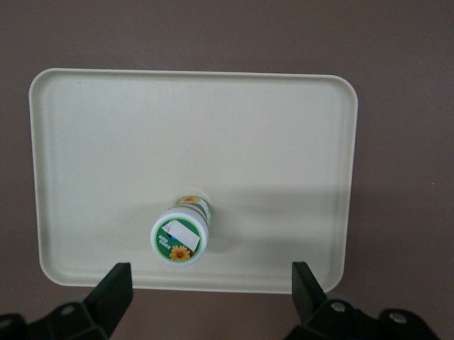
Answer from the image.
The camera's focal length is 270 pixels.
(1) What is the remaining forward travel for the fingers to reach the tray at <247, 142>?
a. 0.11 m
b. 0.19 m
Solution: b
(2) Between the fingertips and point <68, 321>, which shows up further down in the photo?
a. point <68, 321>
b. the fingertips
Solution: a
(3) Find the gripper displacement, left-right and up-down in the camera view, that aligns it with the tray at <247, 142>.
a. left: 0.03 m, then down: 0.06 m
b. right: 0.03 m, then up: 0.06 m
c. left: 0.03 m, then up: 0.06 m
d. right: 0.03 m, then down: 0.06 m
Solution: b
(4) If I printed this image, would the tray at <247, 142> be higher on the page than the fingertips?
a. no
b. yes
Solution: b
